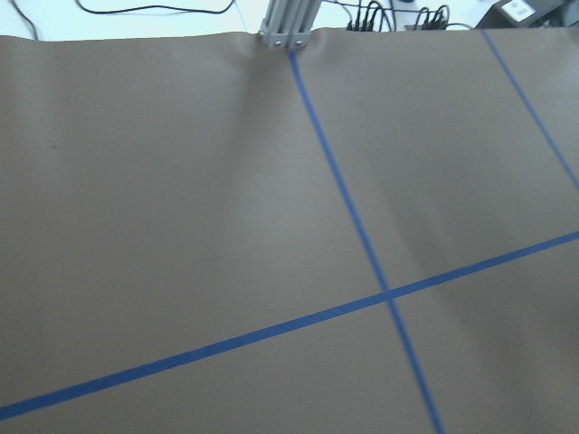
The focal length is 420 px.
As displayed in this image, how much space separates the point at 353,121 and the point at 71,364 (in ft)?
1.571

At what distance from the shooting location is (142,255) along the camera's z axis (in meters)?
0.439

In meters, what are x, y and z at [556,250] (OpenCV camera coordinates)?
(0.391, 0.047, 0.613)

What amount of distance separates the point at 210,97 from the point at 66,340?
0.351 m

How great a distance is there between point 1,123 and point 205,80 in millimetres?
253

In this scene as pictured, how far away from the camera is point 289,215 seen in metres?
0.543

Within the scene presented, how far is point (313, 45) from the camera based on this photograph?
663 millimetres

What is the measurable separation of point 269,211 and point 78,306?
239mm

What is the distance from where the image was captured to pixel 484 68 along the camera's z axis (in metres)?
0.726

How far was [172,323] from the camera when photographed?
421mm

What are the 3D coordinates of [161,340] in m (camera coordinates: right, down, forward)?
(-0.125, 0.119, 0.409)

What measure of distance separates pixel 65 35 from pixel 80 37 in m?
0.022

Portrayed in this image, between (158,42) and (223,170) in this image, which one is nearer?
(223,170)

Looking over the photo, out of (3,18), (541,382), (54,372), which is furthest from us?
(3,18)

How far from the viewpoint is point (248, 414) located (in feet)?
1.351

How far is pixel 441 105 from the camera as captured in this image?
0.682 m

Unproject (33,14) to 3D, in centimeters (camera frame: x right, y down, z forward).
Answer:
(-39.5, -31.5, 64.4)

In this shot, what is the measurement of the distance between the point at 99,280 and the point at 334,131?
0.381m

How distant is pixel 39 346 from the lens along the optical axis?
365 millimetres

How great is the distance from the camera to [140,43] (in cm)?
56.4

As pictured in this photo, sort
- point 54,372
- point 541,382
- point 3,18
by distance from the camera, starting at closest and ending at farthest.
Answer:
point 54,372
point 541,382
point 3,18

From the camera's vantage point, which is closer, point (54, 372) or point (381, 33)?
point (54, 372)
